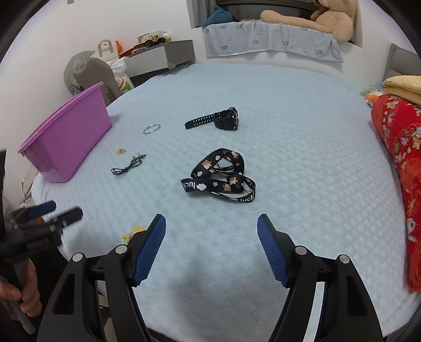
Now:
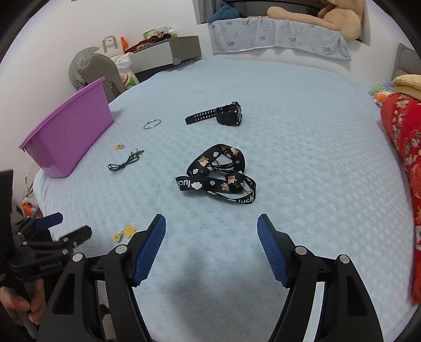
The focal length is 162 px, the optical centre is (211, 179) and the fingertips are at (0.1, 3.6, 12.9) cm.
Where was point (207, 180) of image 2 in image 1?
[210, 182]
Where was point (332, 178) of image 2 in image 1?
[325, 177]
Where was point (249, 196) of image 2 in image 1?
[250, 195]
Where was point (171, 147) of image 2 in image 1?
[173, 151]
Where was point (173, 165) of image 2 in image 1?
[176, 168]
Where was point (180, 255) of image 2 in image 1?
[189, 252]
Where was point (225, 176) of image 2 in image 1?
[227, 178]
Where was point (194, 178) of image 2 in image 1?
[198, 180]
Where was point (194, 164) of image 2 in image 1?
[198, 167]
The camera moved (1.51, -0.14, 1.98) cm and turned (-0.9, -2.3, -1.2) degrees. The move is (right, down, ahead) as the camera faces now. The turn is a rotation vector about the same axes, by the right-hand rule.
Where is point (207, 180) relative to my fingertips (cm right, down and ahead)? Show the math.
Same point in image 1: (210, 182)
Lens distortion: small
Without the rotation = (210, 182) rotated by (0.9, 2.3, 1.2) degrees = (216, 180)
Parallax in x = 216 - 207 = 9 px, too small to triangulate
Depth by eye ≈ 23.4 cm
Right of the camera = (x - centre x) * depth / focal length = (207 - 211) * 23.4 / 162 = -0.6 cm
Down from the camera = (y - centre y) * depth / focal length = (180 - 179) * 23.4 / 162 = 0.1 cm
From the fingertips = (right, down, depth) - fingertips = (-0.6, 0.1, 23.4) - (0.1, 3.6, 12.9) = (-0.7, -3.5, 10.5) cm
If I closed now, would that point be between the fingertips? no
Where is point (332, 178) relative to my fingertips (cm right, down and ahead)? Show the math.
Same point in image 1: (325, 177)
Lens distortion: too large to triangulate
Depth by eye ≈ 22.3 cm
Right of the camera ≈ 21.0 cm
Down from the camera ≈ -0.2 cm
From the fingertips = (right, down, depth) - fingertips = (21.0, -0.2, 22.3) - (0.1, 3.6, 12.9) = (20.9, -3.8, 9.4) cm
If I closed now, would that point be between the fingertips? no
